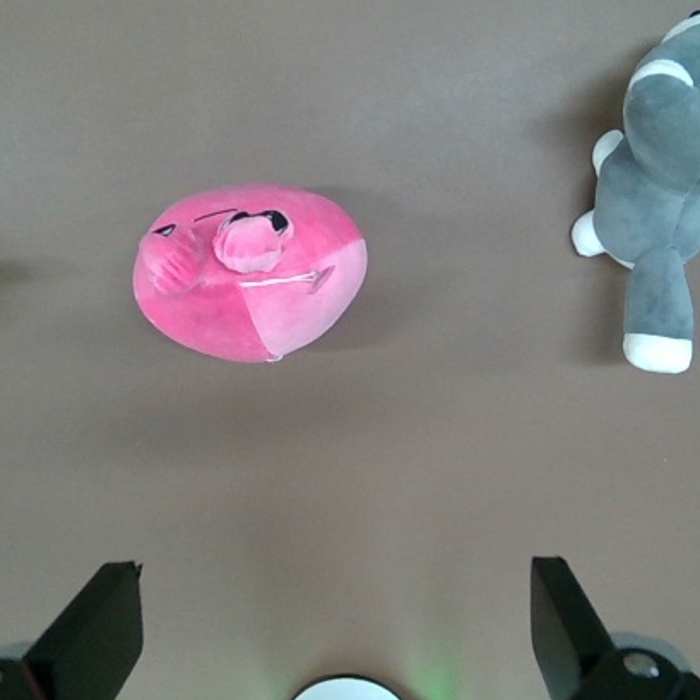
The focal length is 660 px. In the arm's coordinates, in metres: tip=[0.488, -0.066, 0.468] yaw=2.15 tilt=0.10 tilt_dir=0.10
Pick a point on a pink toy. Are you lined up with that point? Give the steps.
Pink toy: at (249, 271)
Spot straight below the gripper: (386, 291)
Error right in the image ≈ -0.088 m
Error up in the image ≈ 0.041 m
Image right, in the arm's axes = (cos(yaw), sin(yaw)) = (cos(2.15), sin(2.15)) = (-0.547, 0.837)
Image up, in the arm's axes = (-sin(yaw), cos(yaw)) = (-0.837, -0.547)
Move = error right × image right + error up × image up = -0.088 × (-0.547, 0.837) + 0.041 × (-0.837, -0.547) = (0.014, -0.096) m
Target = tip + move = (0.488, -0.066) + (0.014, -0.096) = (0.502, -0.162) m
Distance to move = √(0.014² + (-0.096)²) = 0.097 m
Lined up (within 0.02 m)? 0.097 ≥ 0.02, so no
